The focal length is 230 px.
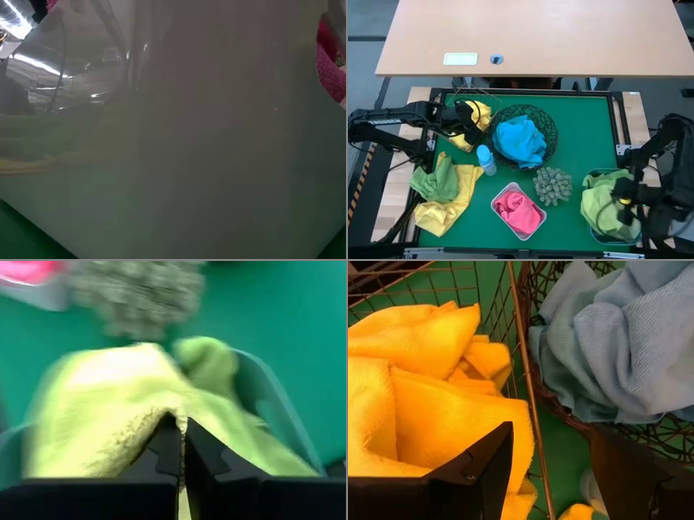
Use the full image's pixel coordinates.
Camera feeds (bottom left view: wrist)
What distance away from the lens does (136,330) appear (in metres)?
0.267

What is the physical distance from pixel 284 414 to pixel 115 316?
0.200 m

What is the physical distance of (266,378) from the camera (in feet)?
0.783

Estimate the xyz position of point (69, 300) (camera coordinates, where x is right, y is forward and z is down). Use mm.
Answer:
(-148, 324, -129)

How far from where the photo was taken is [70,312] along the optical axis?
34.7 centimetres

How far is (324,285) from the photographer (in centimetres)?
37.5

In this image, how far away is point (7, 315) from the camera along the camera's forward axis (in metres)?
0.341

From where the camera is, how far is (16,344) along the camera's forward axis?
335mm

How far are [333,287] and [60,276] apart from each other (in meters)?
0.398

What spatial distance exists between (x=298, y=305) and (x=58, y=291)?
34.7 cm

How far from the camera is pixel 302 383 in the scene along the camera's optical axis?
344 millimetres

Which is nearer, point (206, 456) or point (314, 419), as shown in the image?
point (206, 456)

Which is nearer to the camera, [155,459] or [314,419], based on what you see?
[155,459]

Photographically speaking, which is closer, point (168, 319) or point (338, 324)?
point (168, 319)

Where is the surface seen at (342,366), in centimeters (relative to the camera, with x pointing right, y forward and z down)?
(24.5, 35.2, -3.5)

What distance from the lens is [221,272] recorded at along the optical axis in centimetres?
37.0

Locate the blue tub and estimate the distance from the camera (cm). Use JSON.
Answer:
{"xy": [267, 401], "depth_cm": 24.5}

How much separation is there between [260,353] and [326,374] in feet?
0.327
